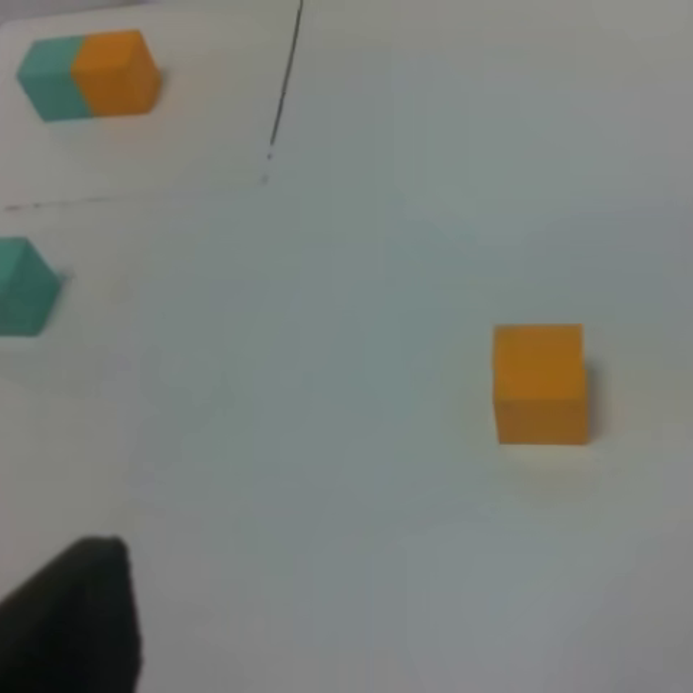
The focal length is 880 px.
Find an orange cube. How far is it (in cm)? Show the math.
Location: (540, 381)
Opposite edges: (539, 326), (542, 444)
Size in the image = √((542 - 539)² + (444 - 326)²) = 118 px
Real size ≈ 5.3 cm
Distance from the camera = focal length · real size / size in the image = 880 · 5.3 / 118 = 39.5 cm
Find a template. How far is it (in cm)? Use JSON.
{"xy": [88, 75], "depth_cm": 58.7}
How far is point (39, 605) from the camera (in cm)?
9.6
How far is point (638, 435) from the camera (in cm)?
39.3
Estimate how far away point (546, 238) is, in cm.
47.7
